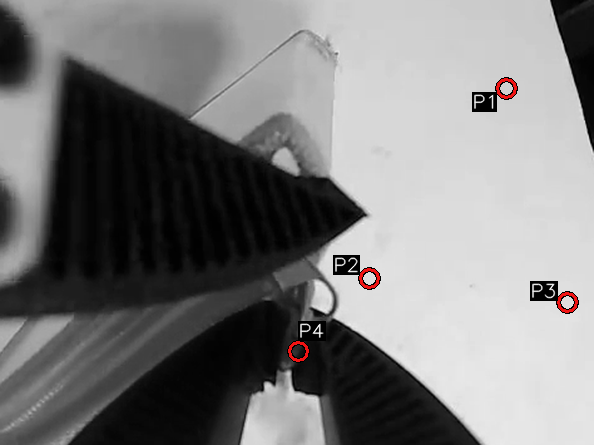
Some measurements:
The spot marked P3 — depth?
39 cm.

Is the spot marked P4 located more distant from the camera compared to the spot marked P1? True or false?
False.

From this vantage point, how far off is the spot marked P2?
34 cm.

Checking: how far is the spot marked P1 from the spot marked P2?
17 cm.

